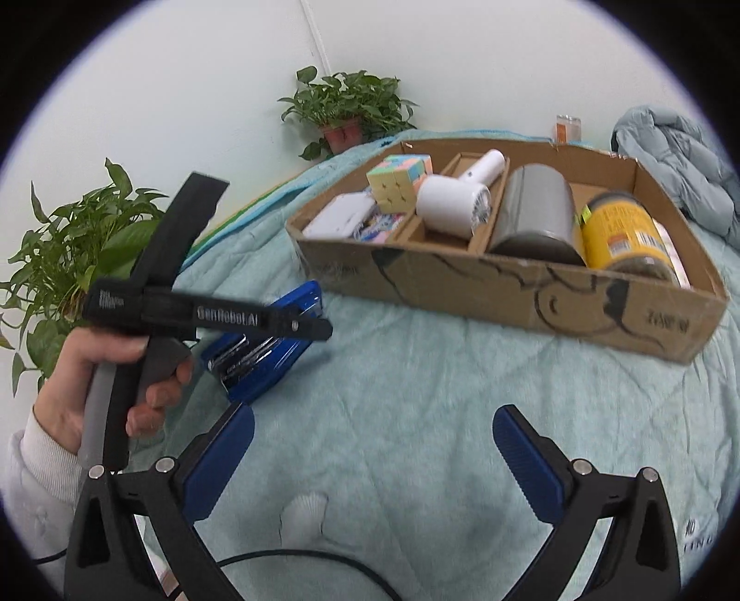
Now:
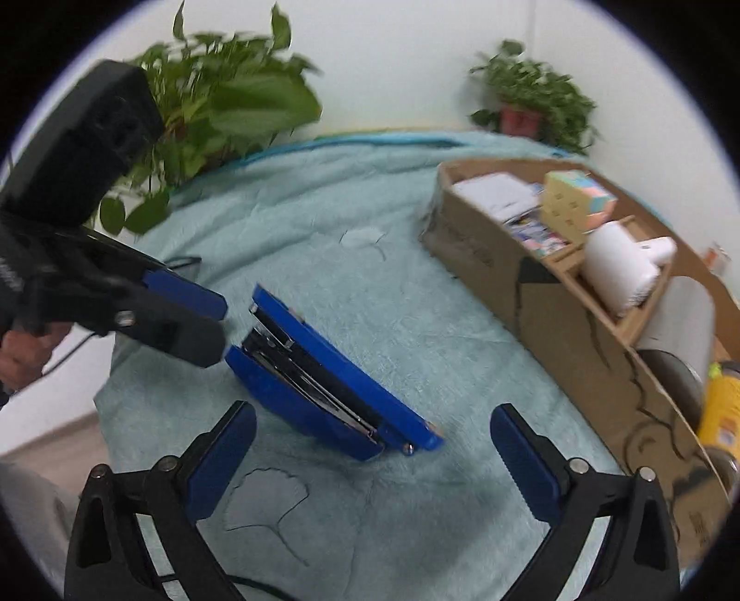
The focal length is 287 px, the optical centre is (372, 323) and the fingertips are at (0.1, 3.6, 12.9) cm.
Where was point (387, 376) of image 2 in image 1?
[330, 387]
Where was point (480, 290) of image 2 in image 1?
[363, 292]
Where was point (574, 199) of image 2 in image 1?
[395, 180]
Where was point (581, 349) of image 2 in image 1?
[451, 282]
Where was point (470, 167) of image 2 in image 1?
[310, 208]
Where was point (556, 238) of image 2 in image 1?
[401, 217]
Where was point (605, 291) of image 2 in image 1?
[453, 228]
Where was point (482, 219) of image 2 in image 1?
[331, 245]
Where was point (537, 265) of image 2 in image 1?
[383, 250]
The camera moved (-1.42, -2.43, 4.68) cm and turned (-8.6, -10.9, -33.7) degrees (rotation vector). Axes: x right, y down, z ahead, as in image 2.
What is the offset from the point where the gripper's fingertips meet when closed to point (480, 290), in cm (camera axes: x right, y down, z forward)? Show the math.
Same point in image 1: (363, 292)
Lens distortion: too large to triangulate
Depth by eye ≈ 20.0 cm
Right of the camera ≈ 7.9 cm
Down from the camera ≈ -2.4 cm
From the fingertips = (right, down, depth) − fingertips = (7.9, -2.4, 20.0) − (0.1, 3.6, 12.9) = (7.8, -6.0, 7.1) cm
Between the fingers? no
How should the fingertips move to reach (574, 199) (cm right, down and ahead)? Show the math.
Same point in image 1: (395, 180)
Lens distortion: too large to triangulate
Depth by eye ≈ 18.4 cm
Right of the camera ≈ 17.4 cm
Down from the camera ≈ -10.7 cm
From the fingertips = (right, down, depth) − fingertips = (17.4, -10.7, 18.4) − (0.1, 3.6, 12.9) = (17.3, -14.3, 5.5) cm
Between the fingers? no
